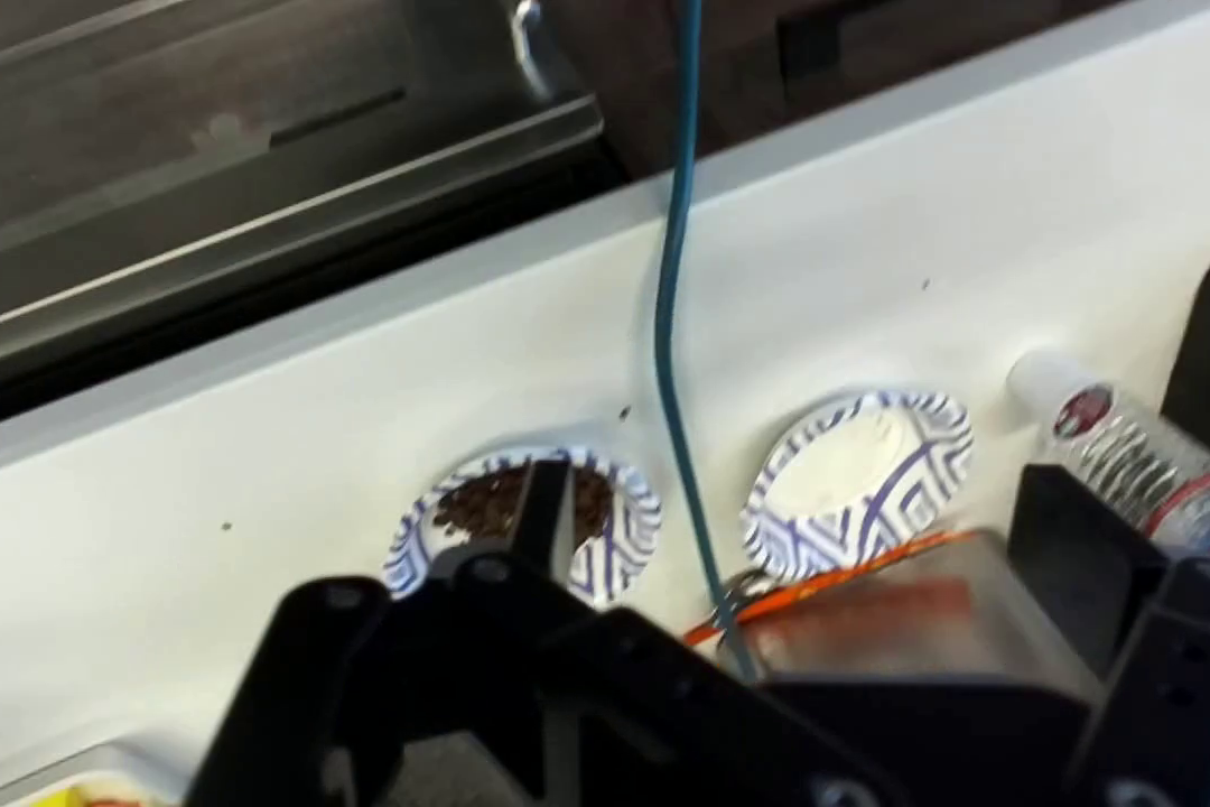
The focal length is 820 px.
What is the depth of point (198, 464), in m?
0.383
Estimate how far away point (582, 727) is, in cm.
9.6
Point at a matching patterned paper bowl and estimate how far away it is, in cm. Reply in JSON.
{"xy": [881, 446], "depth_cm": 52.1}
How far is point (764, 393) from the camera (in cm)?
46.3
